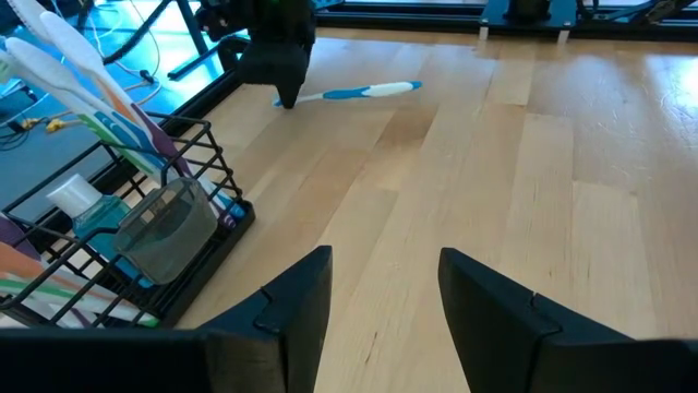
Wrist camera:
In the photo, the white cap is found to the left of the gripper.
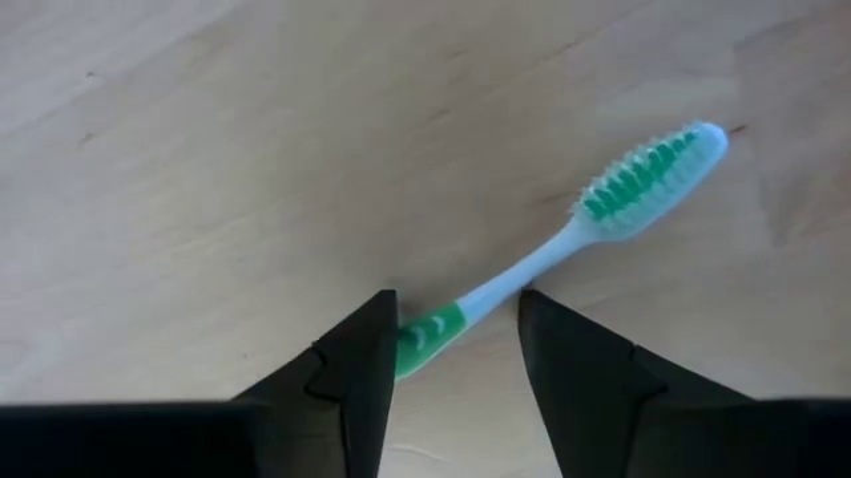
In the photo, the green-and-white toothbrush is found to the right of the gripper.
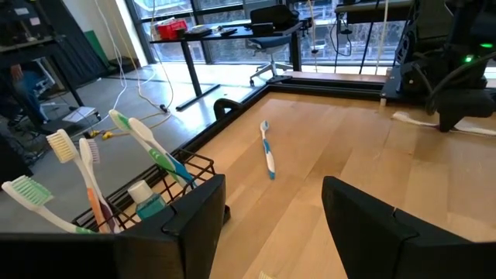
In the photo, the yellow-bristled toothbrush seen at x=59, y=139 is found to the left of the gripper.
